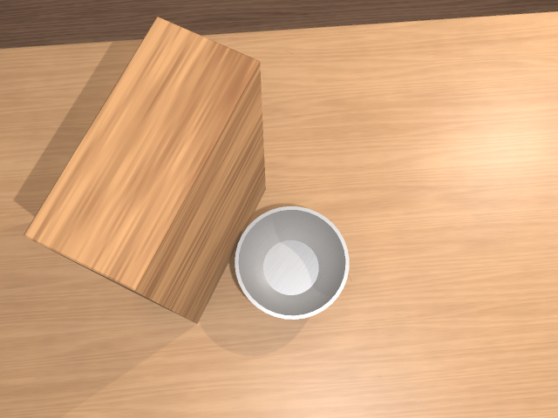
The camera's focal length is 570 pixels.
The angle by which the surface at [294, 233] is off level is 41 degrees.
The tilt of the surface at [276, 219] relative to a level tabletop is 66 degrees.
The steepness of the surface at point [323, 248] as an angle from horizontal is 47 degrees.
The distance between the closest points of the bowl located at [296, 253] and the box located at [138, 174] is 4 mm.
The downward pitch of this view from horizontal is 75 degrees.
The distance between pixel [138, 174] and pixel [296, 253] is 239 mm.
